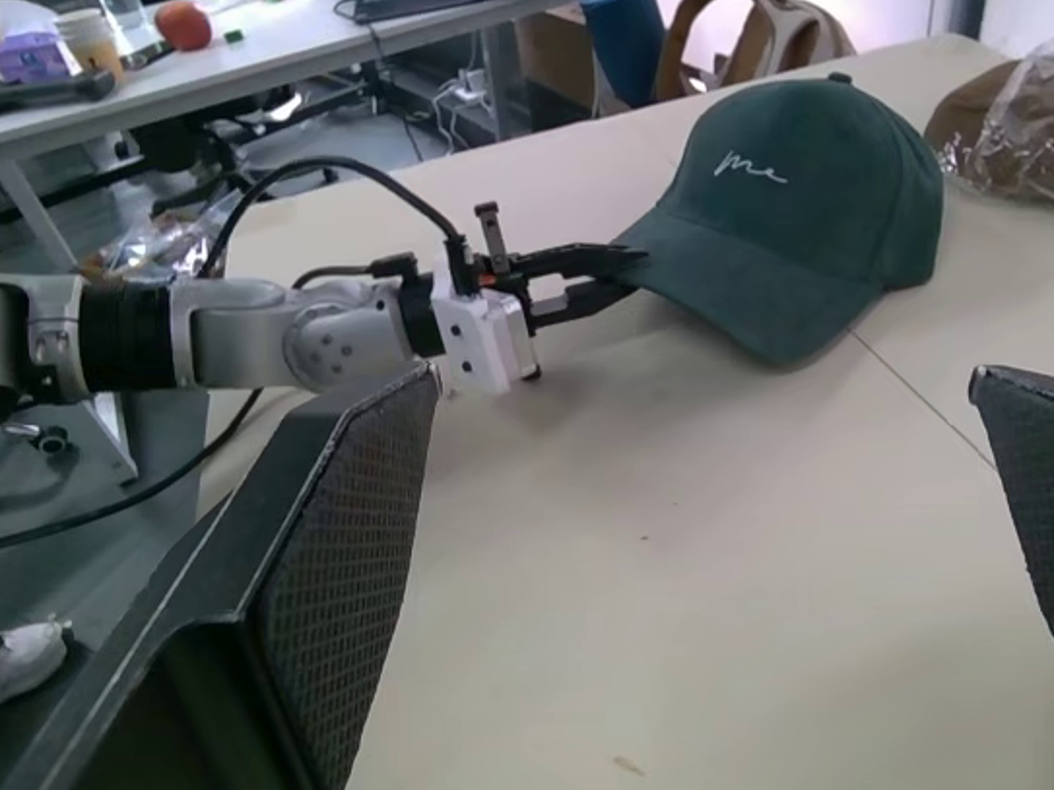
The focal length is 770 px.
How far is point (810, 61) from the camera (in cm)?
126.6
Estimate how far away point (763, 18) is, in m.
1.312
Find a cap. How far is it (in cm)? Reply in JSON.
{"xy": [796, 214], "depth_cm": 47.7}
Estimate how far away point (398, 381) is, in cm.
8.8
